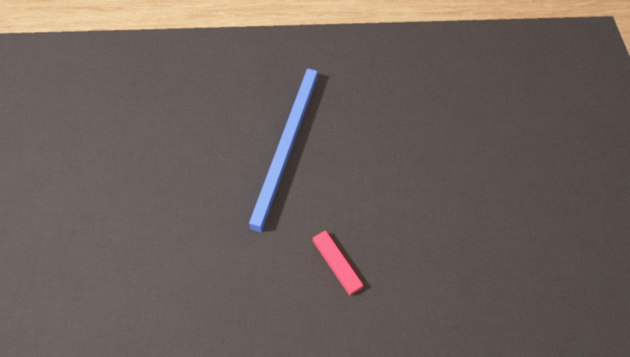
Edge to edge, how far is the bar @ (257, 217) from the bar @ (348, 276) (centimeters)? 5.0
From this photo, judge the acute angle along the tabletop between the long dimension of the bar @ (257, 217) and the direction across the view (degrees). 74
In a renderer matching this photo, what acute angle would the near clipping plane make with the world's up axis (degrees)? 61
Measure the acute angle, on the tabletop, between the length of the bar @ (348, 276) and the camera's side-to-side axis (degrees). 58
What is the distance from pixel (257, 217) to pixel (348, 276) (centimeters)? 10.1
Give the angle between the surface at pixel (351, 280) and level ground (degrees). 0
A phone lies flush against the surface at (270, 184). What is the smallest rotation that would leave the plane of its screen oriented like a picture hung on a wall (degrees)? 90
